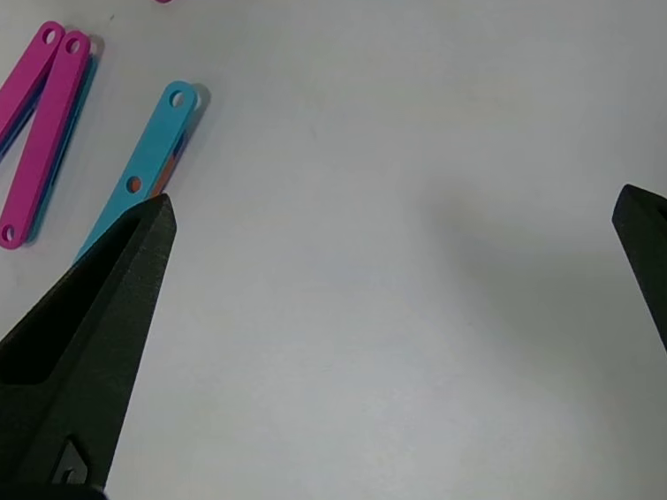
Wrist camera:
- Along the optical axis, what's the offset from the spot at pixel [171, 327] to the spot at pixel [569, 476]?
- About -0.068 metres
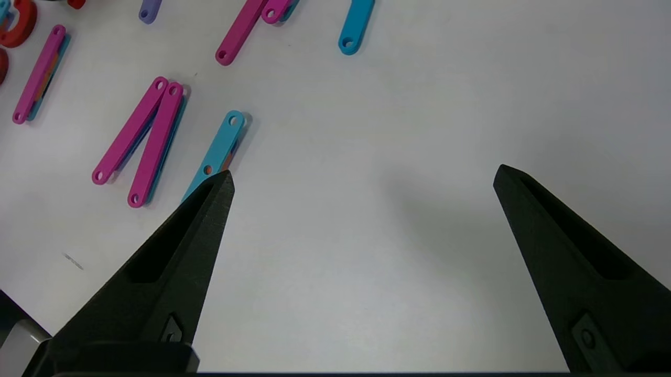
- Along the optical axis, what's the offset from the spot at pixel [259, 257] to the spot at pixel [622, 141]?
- About -0.061 metres
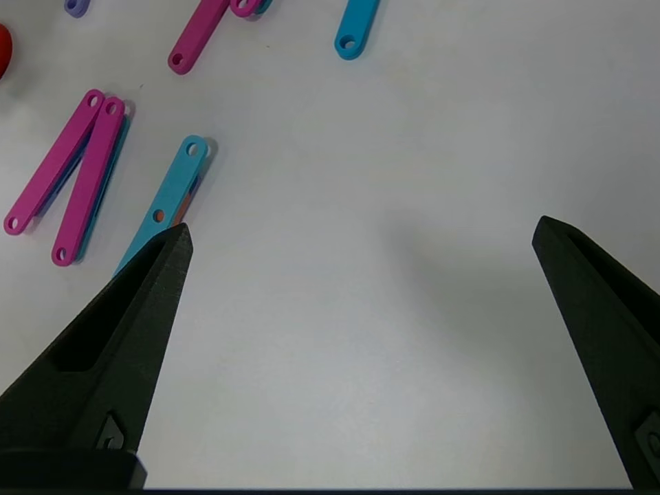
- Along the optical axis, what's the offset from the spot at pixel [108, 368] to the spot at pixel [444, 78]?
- About 0.193 metres
